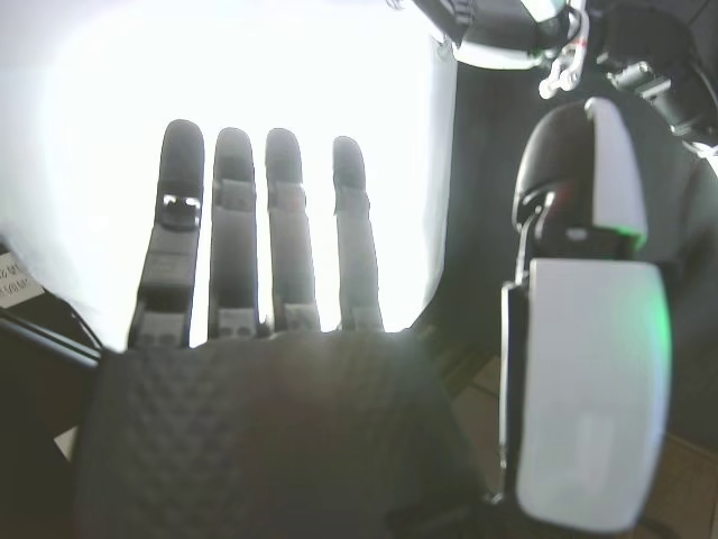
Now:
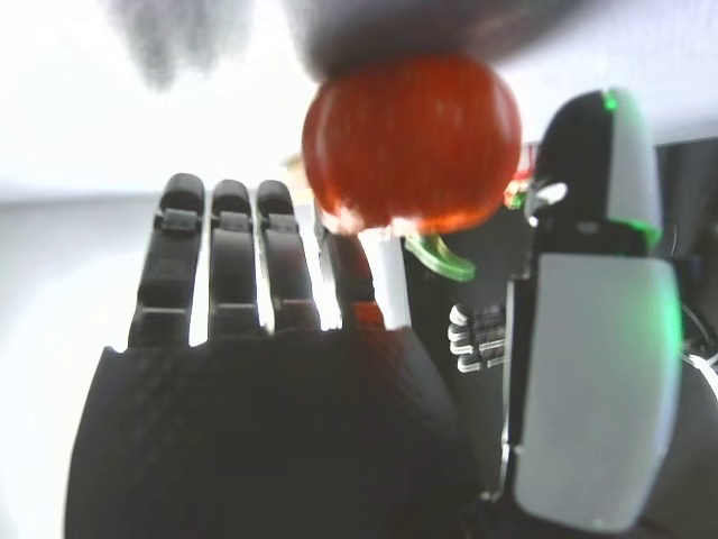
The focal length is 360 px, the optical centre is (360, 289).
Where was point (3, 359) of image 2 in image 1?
[26, 89]
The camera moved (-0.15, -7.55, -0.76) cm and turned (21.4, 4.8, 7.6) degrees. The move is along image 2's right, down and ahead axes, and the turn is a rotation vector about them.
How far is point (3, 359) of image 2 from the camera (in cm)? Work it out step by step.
In image 1: (26, 89)
Lens distortion: too large to triangulate
Depth ≈ 27.1 cm
